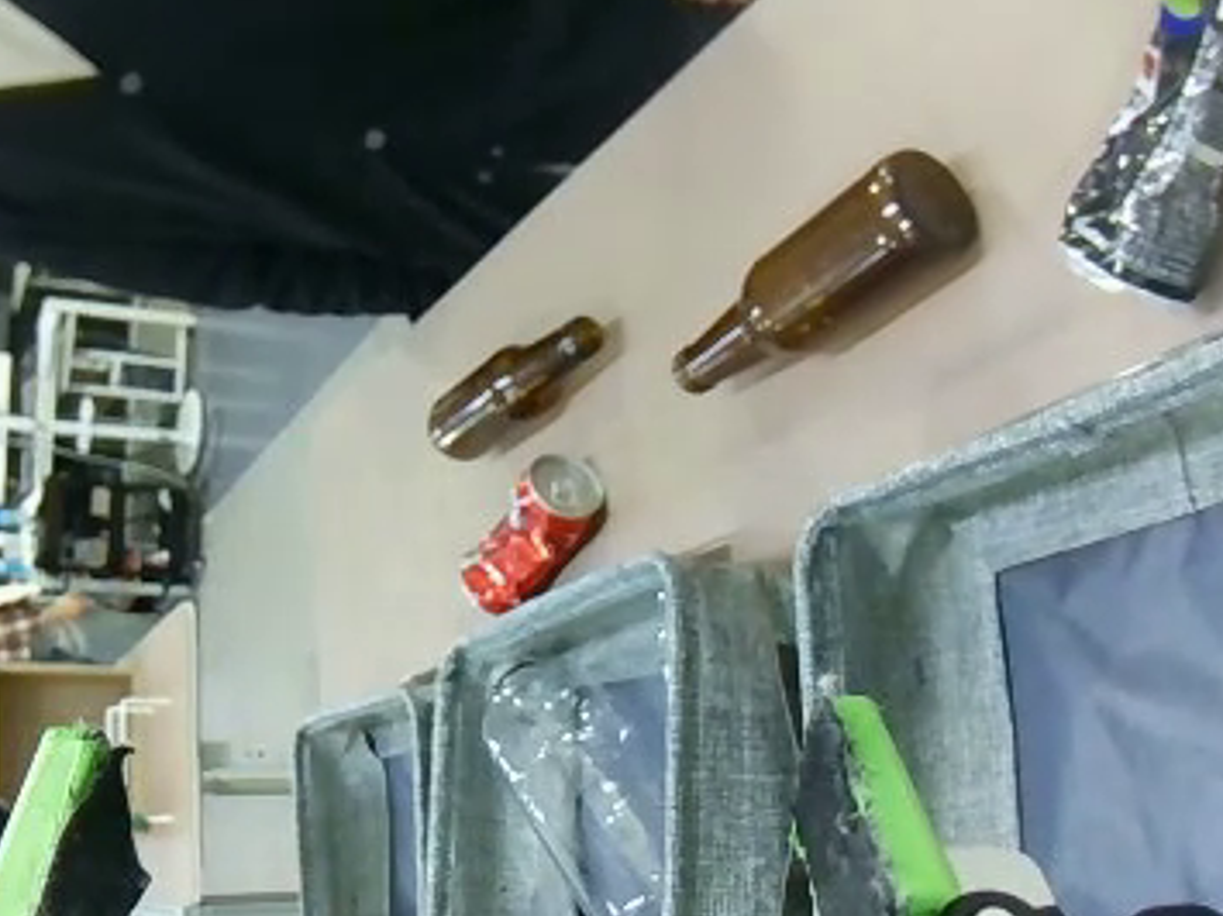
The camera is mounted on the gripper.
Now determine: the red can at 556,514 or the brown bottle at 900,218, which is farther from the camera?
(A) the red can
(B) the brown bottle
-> A
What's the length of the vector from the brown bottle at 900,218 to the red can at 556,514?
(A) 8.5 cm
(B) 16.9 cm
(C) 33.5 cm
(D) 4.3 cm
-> C
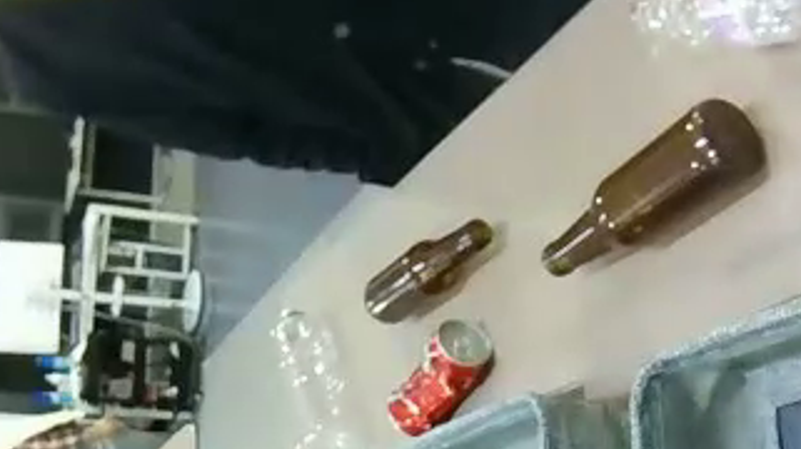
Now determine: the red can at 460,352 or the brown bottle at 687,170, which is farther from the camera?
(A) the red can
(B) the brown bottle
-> A
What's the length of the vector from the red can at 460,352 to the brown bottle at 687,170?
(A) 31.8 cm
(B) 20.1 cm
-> A
